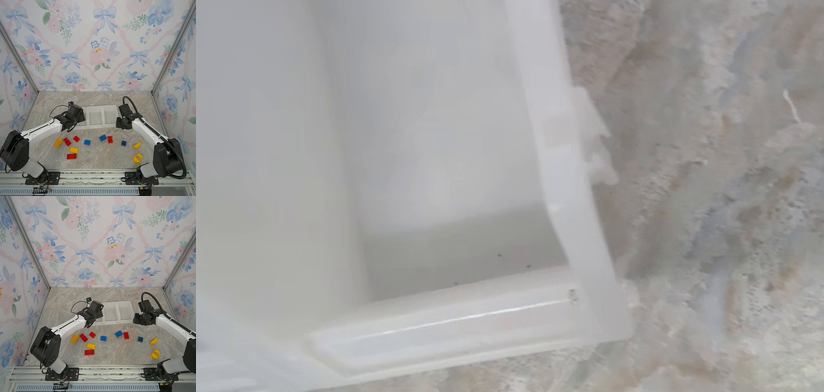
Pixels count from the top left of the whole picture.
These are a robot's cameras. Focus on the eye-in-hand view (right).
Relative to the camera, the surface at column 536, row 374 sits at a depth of 18.8 cm.
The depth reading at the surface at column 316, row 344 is 16.2 cm.
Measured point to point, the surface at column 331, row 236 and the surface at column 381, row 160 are 3.6 cm apart.
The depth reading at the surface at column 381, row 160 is 21.2 cm.
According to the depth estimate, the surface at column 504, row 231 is 19.2 cm from the camera.
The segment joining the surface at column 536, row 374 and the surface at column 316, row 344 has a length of 7.9 cm.
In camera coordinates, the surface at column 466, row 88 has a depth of 20.0 cm.
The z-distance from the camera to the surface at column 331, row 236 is 19.7 cm.
